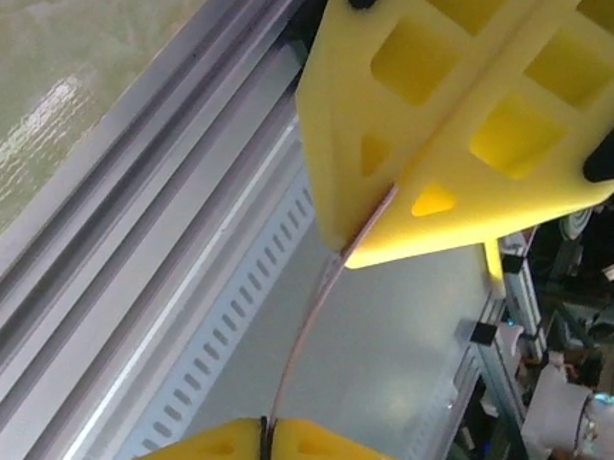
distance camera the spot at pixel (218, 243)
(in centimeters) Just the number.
34.1

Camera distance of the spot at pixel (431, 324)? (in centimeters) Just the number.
62.3

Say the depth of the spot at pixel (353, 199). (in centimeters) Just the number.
9.2

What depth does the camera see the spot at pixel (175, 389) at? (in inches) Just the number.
13.0

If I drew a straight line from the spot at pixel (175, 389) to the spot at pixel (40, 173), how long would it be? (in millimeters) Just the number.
156

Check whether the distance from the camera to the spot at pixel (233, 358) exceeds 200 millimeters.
Yes

